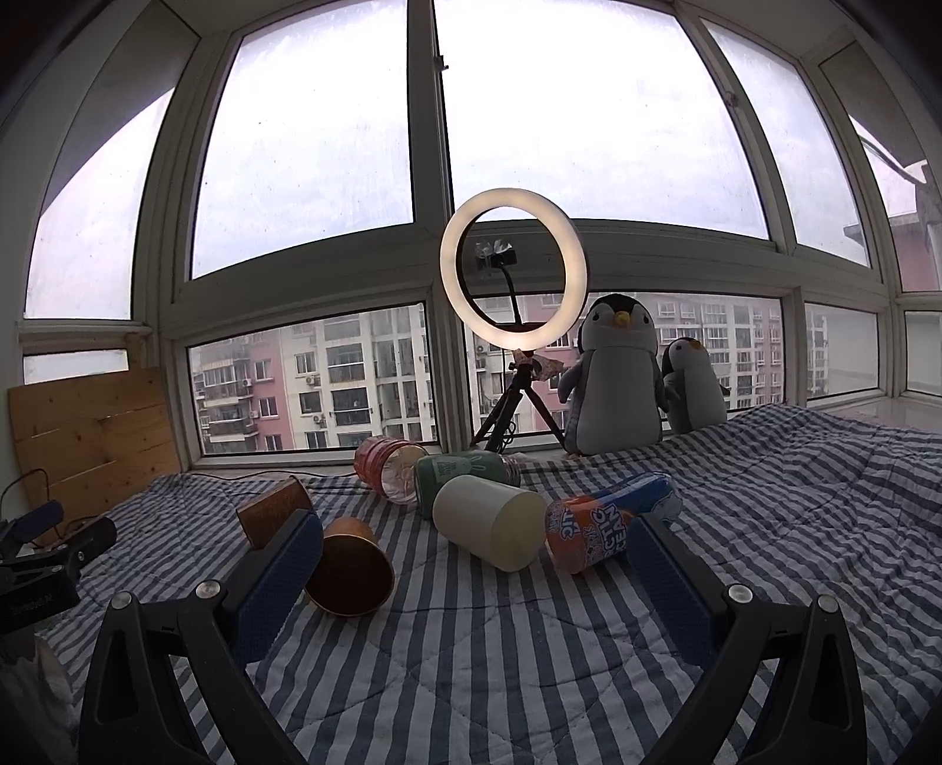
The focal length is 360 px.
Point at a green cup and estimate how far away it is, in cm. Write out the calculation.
Position in the image: (436, 468)
Edges: (417, 491), (507, 457)
Apparent span = sqrt((507 - 417)^2 + (491 - 457)^2) = 96 px
Real span: about 11.8 cm
Depth = focal length * real span / apparent span = 360 * 11.8 / 96 = 44.2 cm
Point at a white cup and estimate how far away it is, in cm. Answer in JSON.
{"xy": [498, 521], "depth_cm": 28.7}
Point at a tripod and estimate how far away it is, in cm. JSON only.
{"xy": [501, 412], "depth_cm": 59.8}
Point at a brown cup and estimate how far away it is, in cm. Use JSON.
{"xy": [351, 580], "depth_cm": 28.0}
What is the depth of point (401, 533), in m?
0.393
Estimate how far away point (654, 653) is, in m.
0.173
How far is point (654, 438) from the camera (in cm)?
59.2
